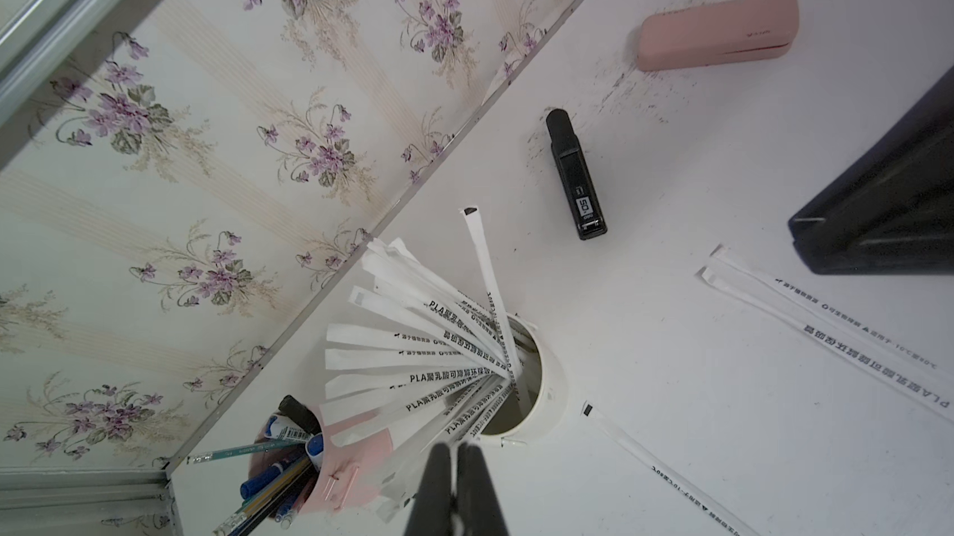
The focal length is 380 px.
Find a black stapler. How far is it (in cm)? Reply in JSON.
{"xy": [575, 180], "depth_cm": 43.4}
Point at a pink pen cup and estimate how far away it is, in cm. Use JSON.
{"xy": [352, 477], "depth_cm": 37.3}
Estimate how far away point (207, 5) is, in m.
0.37
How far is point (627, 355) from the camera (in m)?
0.38
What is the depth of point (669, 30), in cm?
48.3
